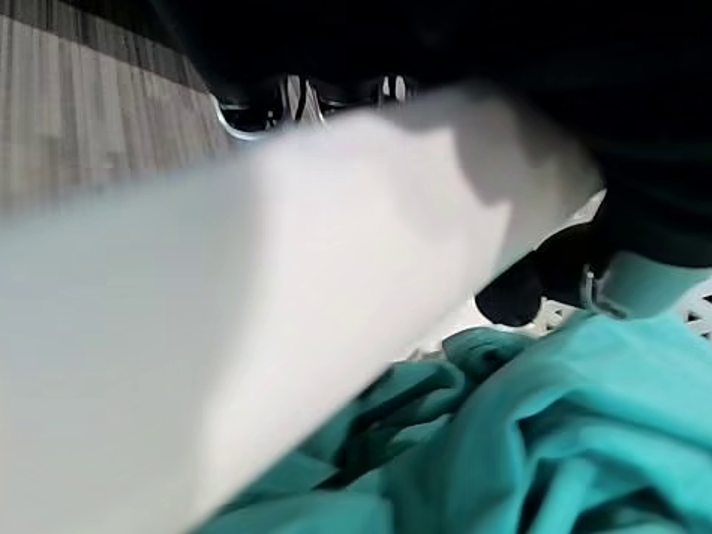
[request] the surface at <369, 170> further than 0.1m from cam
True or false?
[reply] False.
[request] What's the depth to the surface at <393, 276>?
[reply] 0.067m.
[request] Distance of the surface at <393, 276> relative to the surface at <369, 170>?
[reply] 0.015m.
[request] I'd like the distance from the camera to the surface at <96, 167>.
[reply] 0.762m.
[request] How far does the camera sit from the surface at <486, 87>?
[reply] 0.070m.
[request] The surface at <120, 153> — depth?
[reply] 0.795m.
